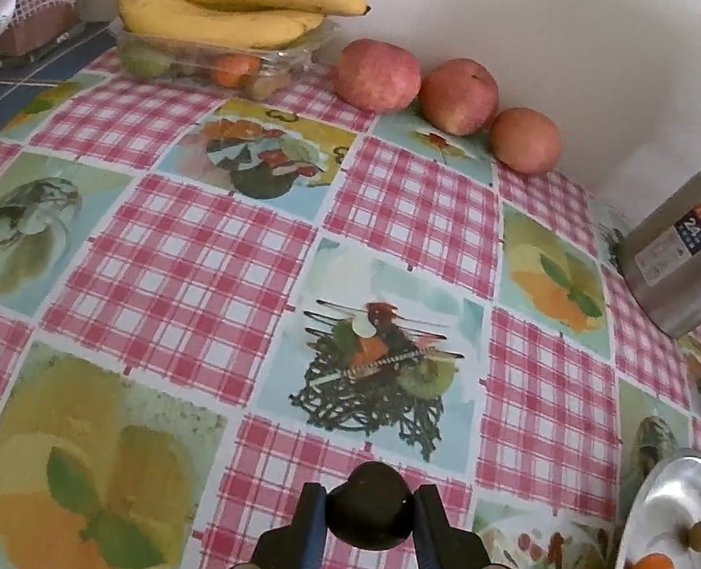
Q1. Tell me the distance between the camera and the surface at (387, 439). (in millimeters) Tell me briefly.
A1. Looks like 195 millimeters.

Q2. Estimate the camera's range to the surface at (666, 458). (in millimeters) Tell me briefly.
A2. 206 millimeters.

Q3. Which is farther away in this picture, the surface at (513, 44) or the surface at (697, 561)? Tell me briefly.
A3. The surface at (513, 44).

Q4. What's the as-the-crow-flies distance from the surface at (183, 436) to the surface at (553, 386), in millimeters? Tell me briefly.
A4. approx 225 millimeters

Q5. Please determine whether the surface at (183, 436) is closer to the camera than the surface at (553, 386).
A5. yes

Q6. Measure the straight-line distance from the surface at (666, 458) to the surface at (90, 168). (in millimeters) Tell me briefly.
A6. Somewhere around 435 millimeters.

